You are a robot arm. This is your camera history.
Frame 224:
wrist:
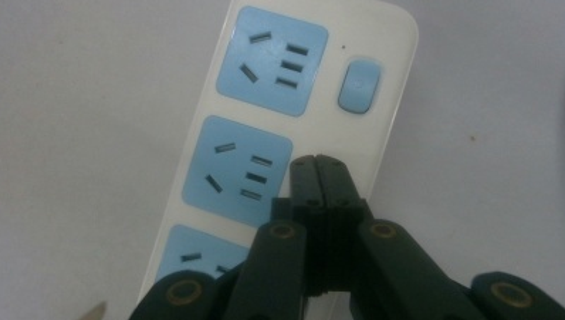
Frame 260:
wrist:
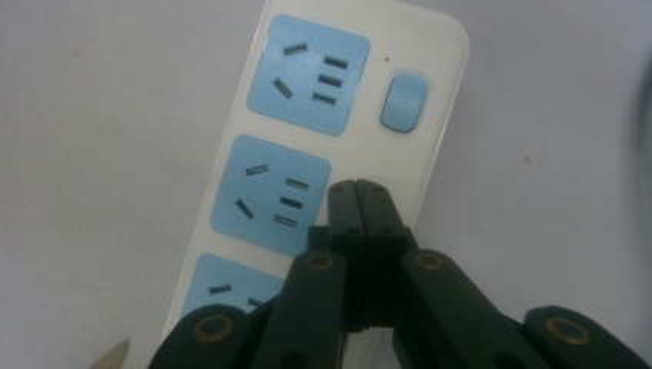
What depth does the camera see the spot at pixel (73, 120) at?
Roughly 5.9 inches.
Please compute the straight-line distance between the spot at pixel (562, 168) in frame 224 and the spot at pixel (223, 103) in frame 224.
Estimated: 5.8 inches.
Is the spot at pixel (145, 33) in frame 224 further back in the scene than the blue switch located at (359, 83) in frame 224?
Yes.
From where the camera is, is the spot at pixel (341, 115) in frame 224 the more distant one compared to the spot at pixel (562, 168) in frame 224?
No.
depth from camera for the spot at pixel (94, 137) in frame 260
About 5.9 inches from the camera.
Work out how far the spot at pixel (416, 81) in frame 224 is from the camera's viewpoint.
About 5.4 inches.
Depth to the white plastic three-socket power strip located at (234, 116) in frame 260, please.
The white plastic three-socket power strip located at (234, 116) in frame 260 sits about 4.5 inches away.
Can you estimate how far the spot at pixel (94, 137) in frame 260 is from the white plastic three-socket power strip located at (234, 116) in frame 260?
Somewhere around 3.2 inches.
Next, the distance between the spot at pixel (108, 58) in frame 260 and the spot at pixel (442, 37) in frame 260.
About 5.6 inches.
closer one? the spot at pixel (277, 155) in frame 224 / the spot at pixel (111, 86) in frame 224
The spot at pixel (277, 155) in frame 224 is closer.
